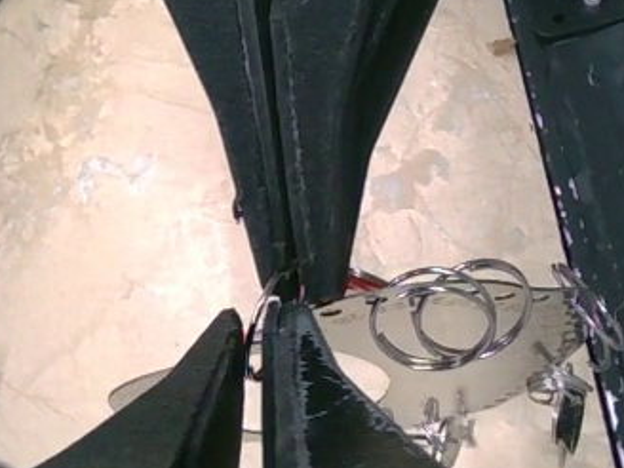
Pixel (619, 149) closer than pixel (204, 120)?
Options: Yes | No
Yes
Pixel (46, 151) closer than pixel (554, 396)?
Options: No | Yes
No
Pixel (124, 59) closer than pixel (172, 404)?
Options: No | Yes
No
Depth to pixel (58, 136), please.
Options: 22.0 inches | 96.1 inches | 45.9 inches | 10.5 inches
22.0 inches
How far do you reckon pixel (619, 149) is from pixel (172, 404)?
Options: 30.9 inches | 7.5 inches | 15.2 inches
15.2 inches
